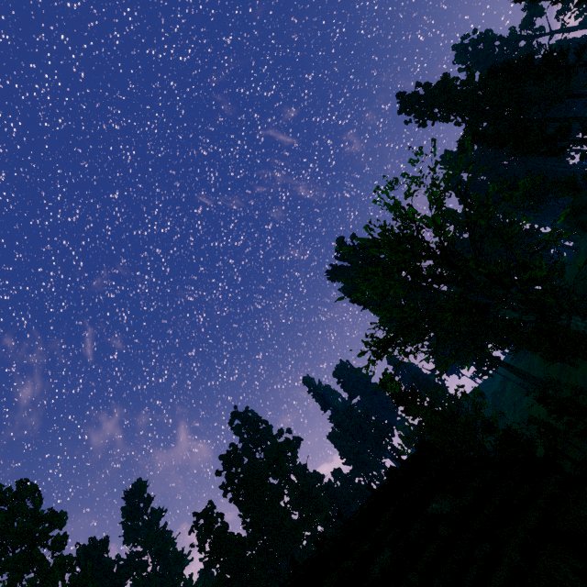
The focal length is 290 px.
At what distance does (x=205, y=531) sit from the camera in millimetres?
57312

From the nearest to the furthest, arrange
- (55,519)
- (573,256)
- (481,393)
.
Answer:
(481,393)
(55,519)
(573,256)

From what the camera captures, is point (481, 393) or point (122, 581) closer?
point (481, 393)

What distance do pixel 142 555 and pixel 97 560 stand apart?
1297cm

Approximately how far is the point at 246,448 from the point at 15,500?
42553mm

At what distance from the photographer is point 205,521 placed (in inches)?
2322

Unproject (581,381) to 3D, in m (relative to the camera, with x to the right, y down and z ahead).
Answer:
(47.39, 14.39, 48.22)

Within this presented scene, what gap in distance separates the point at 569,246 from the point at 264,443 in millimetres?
89638

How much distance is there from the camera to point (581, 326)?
11.5 m

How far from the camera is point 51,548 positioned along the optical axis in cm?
4519

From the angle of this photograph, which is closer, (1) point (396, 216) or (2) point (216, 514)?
(1) point (396, 216)

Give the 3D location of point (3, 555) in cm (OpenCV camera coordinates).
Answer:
(-4655, 4199, 4706)

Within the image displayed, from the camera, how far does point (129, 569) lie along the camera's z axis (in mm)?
73750

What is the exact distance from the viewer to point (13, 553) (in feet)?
150

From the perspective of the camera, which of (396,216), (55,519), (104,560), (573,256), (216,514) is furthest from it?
(104,560)

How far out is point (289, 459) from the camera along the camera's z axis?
65.5 meters

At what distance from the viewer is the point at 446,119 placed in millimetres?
58625

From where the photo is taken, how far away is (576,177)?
4647 cm

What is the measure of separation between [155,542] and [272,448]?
46.4 metres

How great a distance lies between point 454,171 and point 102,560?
383ft

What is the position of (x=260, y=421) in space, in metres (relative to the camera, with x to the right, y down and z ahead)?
(-8.72, 34.25, 78.56)

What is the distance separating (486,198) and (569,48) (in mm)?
46664
